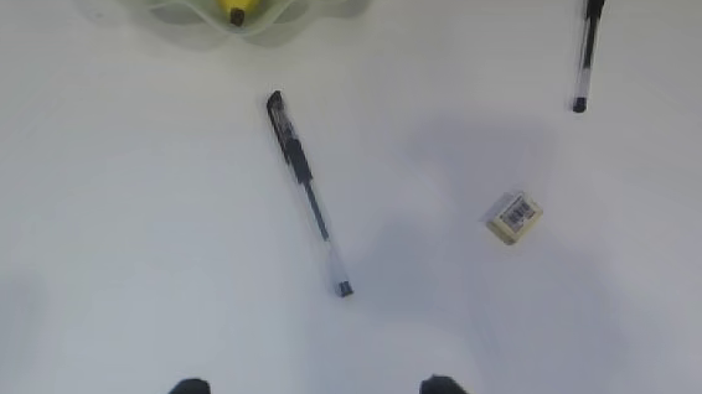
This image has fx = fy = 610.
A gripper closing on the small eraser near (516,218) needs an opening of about 3 cm.
